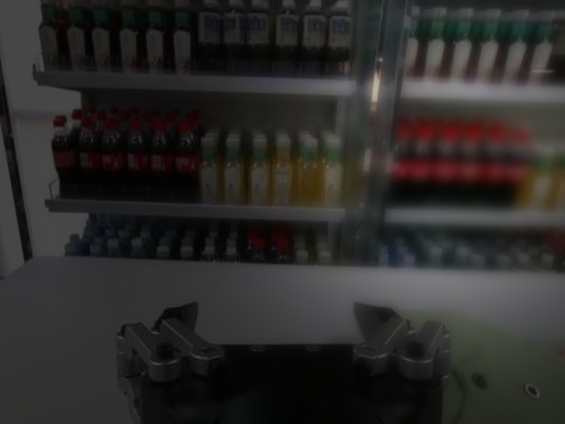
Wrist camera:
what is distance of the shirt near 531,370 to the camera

Roughly 16.6 inches.

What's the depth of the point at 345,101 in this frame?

That's 53.0 inches.

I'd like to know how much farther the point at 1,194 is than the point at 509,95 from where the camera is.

Looks like 24.5 inches.

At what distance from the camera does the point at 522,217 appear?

About 46.1 inches from the camera.

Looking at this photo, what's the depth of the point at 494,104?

It's about 55.7 inches away.

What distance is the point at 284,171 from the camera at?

Estimated at 43.5 inches.

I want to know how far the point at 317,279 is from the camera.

22.8 inches or so.

